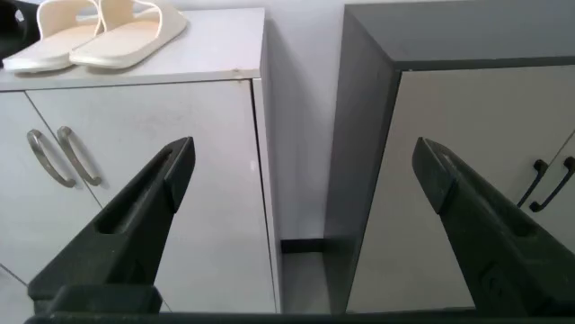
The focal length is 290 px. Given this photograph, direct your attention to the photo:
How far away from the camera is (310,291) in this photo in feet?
3.06

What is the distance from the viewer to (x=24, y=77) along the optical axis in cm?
36.4

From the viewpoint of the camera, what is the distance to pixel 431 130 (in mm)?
413

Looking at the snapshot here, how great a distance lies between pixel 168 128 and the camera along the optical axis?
420 millimetres

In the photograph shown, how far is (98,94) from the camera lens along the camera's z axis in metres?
0.38

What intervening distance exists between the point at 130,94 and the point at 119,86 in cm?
1.5

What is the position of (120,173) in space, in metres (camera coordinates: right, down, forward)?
(-0.274, 0.023, 0.484)

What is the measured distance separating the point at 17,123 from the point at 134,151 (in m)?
0.15

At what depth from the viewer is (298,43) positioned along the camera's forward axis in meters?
0.63

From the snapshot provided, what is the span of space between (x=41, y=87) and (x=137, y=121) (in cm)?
11.7

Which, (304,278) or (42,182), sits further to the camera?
(304,278)

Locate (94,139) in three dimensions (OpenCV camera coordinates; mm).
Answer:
(-285, -29, 435)

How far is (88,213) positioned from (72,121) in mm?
237

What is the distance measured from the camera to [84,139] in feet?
1.43

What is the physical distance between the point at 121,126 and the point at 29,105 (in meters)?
0.12

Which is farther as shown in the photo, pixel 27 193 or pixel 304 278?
pixel 304 278

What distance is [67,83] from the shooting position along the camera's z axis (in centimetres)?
36.9

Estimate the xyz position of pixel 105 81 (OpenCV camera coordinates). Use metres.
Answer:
(-0.228, -0.098, 0.369)

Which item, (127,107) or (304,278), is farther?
(304,278)

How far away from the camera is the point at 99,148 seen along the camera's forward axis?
0.45 metres
